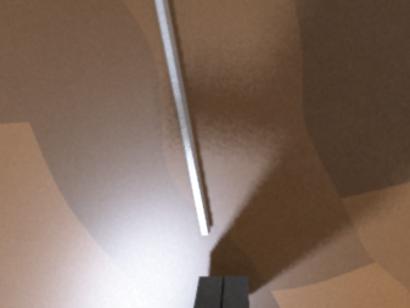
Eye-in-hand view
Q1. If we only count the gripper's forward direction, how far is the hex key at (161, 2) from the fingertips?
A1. Around 1.5 centimeters to go.

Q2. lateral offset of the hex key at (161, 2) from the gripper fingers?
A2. 1.2 centimeters to the left, roughly.

